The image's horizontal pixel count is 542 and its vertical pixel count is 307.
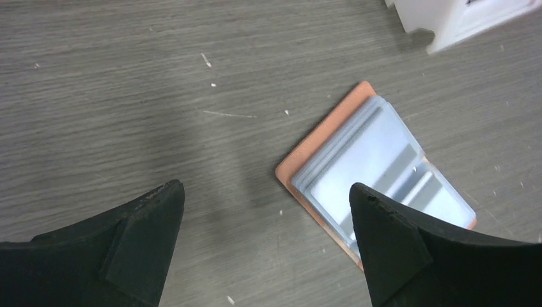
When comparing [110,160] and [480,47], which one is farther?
[480,47]

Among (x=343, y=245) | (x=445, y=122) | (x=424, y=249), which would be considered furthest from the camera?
(x=445, y=122)

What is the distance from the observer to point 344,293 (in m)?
0.206

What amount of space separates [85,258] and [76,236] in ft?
0.037

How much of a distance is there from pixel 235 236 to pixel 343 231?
0.076 metres

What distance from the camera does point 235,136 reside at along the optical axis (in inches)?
7.62

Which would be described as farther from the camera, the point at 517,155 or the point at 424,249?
the point at 517,155

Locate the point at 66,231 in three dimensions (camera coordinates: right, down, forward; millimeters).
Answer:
(-63, 24, 85)

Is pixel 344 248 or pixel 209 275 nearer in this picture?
pixel 209 275

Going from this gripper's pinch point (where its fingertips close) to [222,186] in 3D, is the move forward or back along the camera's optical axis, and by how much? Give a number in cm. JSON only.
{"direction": "forward", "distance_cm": 4.0}

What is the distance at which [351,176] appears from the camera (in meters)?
0.197

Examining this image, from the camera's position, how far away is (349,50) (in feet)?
0.717

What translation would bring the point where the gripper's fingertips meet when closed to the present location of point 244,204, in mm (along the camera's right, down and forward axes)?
(-16, 17, 43)

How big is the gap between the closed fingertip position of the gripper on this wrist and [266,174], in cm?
4.8

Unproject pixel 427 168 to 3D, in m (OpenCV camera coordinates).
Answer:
(0.125, 0.010, 0.219)

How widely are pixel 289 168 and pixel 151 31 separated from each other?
0.132 metres

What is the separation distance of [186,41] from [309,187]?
0.131 m

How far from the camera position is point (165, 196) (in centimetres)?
12.3

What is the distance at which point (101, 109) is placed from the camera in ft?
0.571

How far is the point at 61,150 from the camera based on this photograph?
0.550ft

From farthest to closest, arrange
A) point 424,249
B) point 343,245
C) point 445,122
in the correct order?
point 445,122 > point 343,245 > point 424,249

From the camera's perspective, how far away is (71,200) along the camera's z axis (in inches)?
6.59

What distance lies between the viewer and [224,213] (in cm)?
18.9

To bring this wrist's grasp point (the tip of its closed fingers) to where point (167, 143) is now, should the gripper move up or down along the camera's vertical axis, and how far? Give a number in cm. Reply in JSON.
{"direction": "up", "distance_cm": 2.6}

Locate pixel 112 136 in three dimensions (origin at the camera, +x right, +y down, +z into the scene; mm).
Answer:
(-100, -12, 175)

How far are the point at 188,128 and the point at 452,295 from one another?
164mm

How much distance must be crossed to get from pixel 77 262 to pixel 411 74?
252 mm
